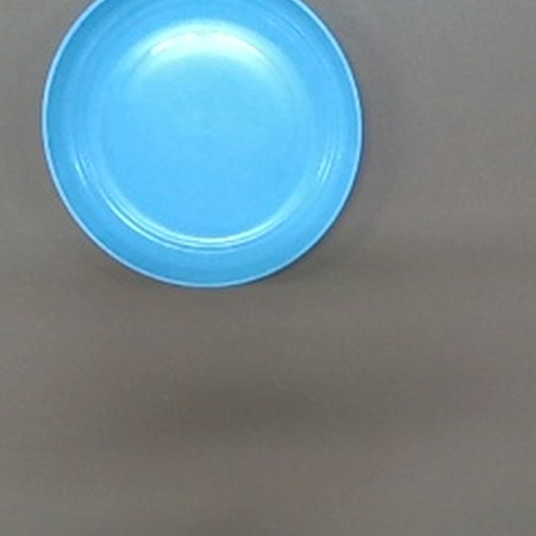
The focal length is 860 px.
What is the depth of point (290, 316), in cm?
58.8
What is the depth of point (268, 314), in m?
0.59
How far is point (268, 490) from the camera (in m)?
0.63
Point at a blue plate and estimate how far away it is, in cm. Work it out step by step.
Pixel: (204, 126)
Edge pixels: (43, 126), (362, 126)
Span in the image = 362 − 43 = 319 px
Actual span ≈ 19.8 cm
Distance = focal length × actual span ÷ span in the image = 860 × 19.8 ÷ 319 = 53.4 cm
